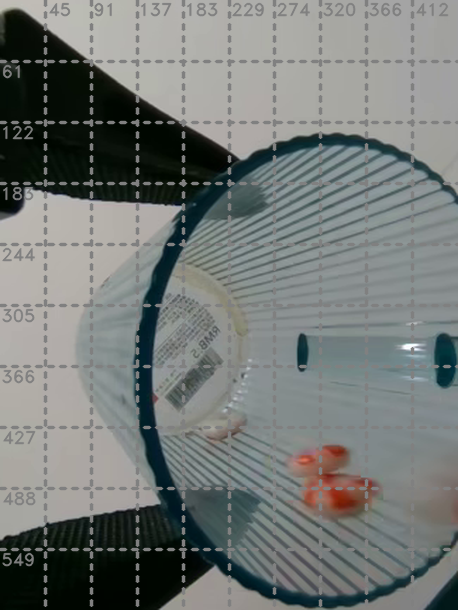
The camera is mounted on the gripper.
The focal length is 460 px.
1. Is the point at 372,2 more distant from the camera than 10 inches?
Yes
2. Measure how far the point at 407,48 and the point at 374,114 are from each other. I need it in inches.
3.0 inches
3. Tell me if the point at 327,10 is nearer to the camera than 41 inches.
Yes
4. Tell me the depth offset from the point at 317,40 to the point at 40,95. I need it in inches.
-14.5 inches
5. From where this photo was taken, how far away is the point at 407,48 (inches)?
16.8 inches
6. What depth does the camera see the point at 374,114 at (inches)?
16.4 inches
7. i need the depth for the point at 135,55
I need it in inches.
17.6 inches
